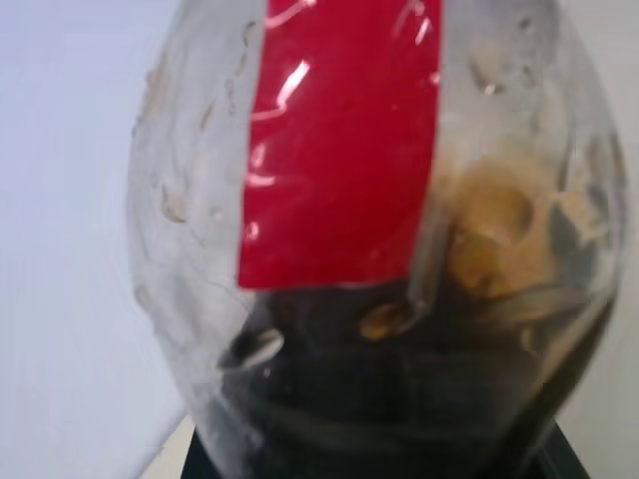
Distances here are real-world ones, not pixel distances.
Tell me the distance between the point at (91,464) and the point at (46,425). 80 mm.
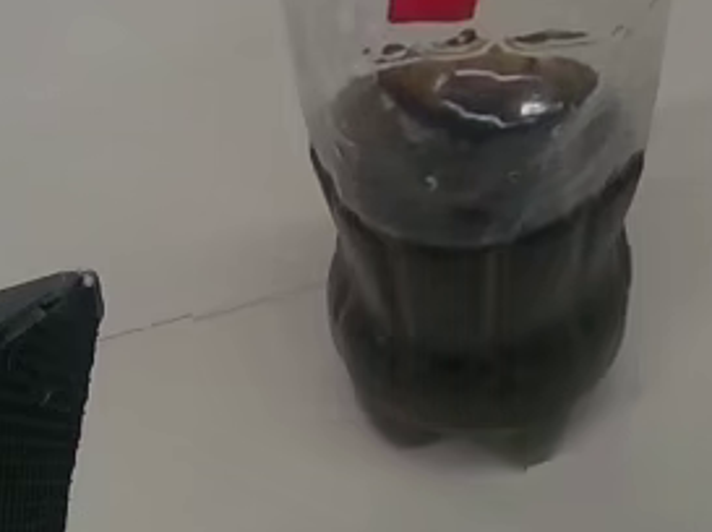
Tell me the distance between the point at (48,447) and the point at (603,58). 103 mm.
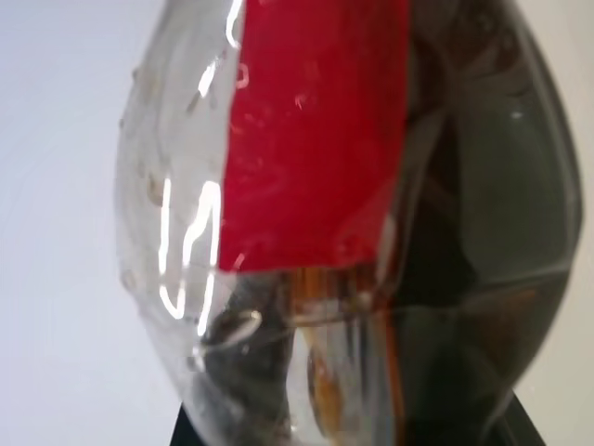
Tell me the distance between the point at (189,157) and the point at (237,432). 154 mm.
